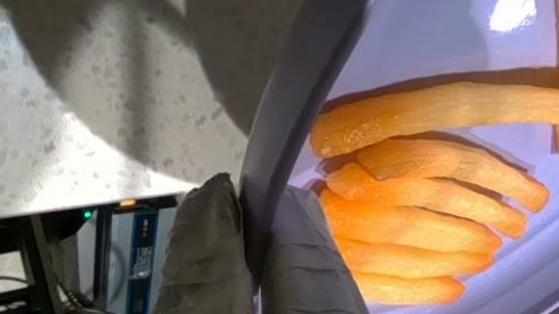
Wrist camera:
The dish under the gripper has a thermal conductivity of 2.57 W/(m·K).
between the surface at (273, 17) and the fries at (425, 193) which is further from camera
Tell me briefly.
I think the surface at (273, 17).
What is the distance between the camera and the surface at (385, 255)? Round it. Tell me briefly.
Estimated at 18 cm.
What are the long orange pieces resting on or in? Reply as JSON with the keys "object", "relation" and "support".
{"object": "orange pieces", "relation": "in", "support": "white dish"}
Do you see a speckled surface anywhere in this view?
Yes, there is a light speckled surface on the left side of the view.
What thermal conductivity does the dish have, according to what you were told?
The dish has a thermal conductivity of 2.57 W/(m·K).
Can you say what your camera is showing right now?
Your dark gripper fingers are beside a pale dish holding several long orange pieces that look like fries or carrots, with a speckled light surface to the left.
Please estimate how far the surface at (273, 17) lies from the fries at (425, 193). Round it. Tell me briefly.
The distance is about 8 cm.
